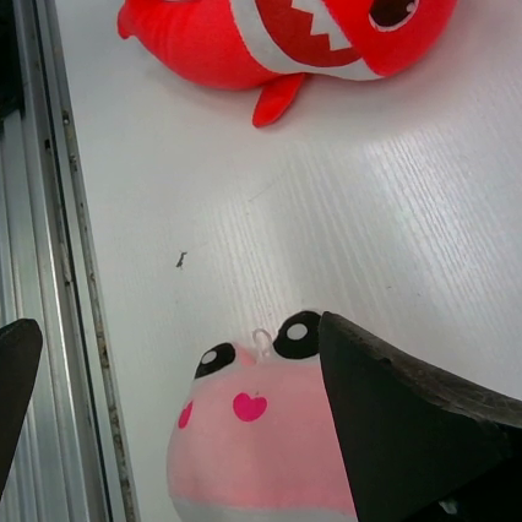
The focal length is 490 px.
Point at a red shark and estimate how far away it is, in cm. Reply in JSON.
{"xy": [267, 28], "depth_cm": 26.7}
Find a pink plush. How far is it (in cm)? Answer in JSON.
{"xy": [259, 488], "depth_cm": 19.8}
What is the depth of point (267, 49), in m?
0.277
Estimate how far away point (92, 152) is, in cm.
40.4
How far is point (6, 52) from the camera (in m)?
0.483
